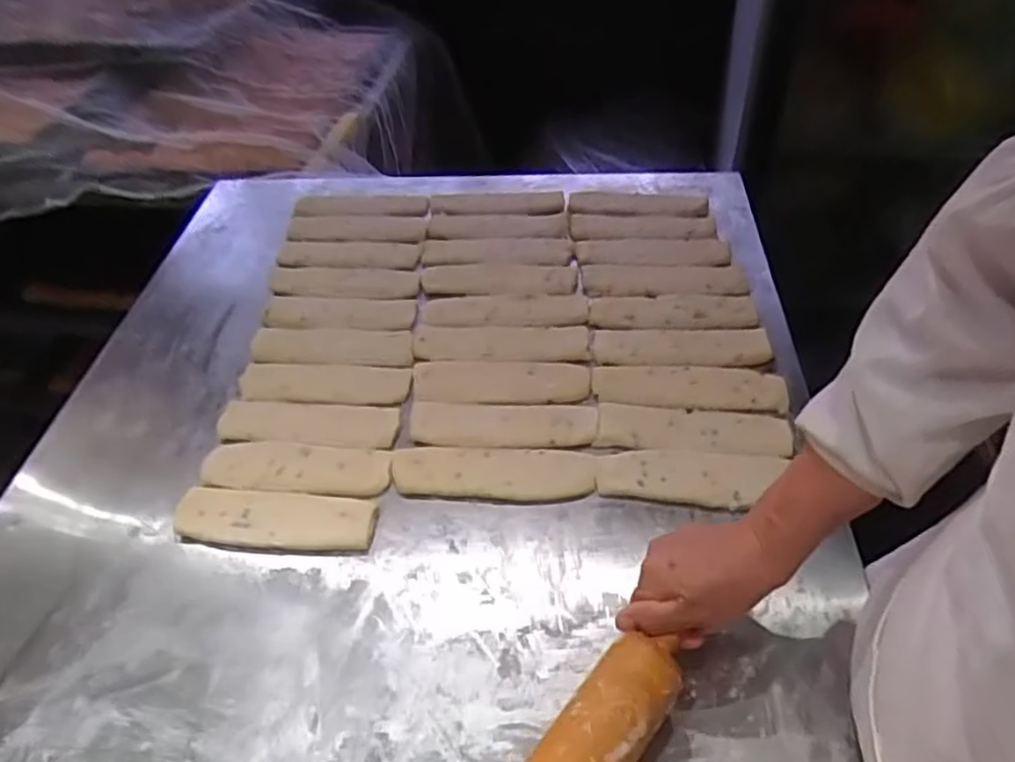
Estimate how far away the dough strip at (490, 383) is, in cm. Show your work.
Endpoints: (413, 381), (591, 385)
True span ≈ 19.4 cm
Span in the image = √((591 − 413)² + (385 − 381)²) = 178 px
Focal length ≈ 700 px
Distance from the camera = focal length × true span / span in the image = 700 × 19.4 / 178 = 76.3 cm
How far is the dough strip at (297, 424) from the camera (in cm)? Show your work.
Endpoints: (218, 420), (398, 428)
True span ≈ 18.8 cm
Span in the image = √((398 − 218)² + (428 − 420)²) = 180 px
Distance from the camera = focal length × true span / span in the image = 700 × 18.8 / 180 = 73.1 cm
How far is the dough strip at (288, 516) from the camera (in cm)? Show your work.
Endpoints: (174, 514), (375, 527)
True span ≈ 18.6 cm
Span in the image = √((375 − 174)² + (527 − 514)²) = 201 px
Distance from the camera = focal length × true span / span in the image = 700 × 18.6 / 201 = 64.8 cm
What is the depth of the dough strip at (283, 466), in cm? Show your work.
Endpoints: (202, 462), (390, 476)
True span ≈ 18.6 cm
Span in the image = √((390 − 202)² + (476 − 462)²) = 189 px
Distance from the camera = focal length × true span / span in the image = 700 × 18.6 / 189 = 68.9 cm
